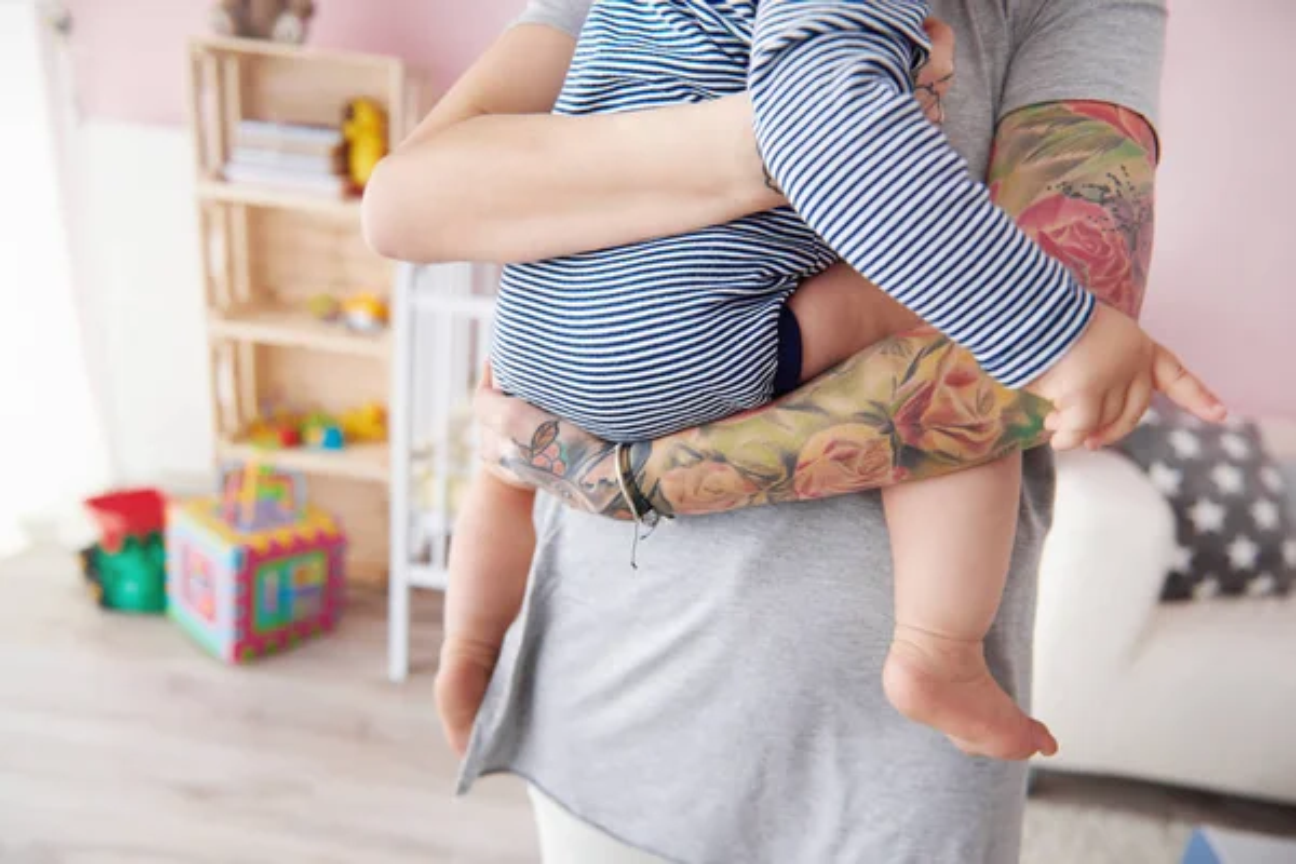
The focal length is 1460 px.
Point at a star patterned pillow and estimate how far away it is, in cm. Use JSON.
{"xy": [1219, 506], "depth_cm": 244.1}
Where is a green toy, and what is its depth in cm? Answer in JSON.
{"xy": [128, 551], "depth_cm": 280.2}
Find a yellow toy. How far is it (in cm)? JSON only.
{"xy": [363, 139], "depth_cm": 281.6}
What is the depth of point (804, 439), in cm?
133.4
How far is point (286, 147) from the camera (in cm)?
281.4
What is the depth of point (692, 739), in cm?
142.2
